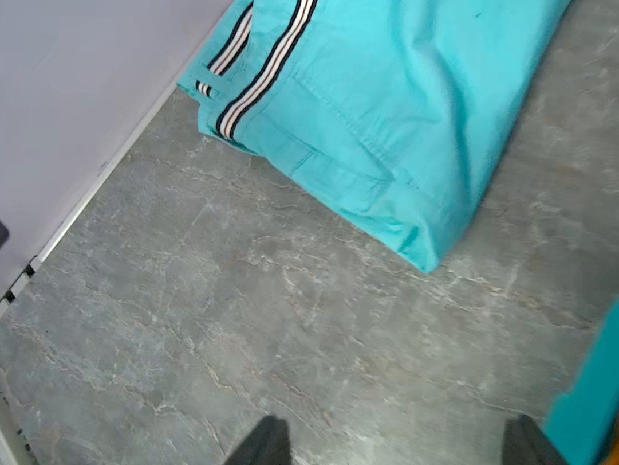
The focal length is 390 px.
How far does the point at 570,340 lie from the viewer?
0.209m

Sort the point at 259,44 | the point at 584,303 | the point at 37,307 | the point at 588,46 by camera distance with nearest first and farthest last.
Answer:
the point at 584,303
the point at 588,46
the point at 259,44
the point at 37,307

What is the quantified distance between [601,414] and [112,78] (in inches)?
17.74

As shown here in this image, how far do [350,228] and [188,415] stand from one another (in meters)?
0.174

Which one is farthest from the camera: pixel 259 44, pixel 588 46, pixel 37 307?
pixel 37 307

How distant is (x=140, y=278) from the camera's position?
14.25 inches

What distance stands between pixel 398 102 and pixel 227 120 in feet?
0.460

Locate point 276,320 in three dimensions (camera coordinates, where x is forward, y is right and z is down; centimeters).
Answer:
(29.6, -2.1, 6.0)

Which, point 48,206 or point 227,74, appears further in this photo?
point 48,206

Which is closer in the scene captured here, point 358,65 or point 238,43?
point 358,65

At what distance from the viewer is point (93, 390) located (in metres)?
0.351

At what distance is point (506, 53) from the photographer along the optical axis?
232 millimetres

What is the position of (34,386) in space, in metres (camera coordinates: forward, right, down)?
(0.379, -0.223, 0.120)

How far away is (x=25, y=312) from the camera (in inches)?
16.08

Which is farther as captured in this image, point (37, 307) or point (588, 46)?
point (37, 307)

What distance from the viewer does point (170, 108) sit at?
15.87 inches

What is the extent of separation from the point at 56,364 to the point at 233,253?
0.179 m

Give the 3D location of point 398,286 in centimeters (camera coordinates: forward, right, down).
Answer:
(26.3, 6.4, 3.5)

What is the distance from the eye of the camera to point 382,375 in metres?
0.253

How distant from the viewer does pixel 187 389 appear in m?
0.314

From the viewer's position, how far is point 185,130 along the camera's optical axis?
1.269 ft

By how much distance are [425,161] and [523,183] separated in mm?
78

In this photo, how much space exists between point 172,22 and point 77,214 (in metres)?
0.197
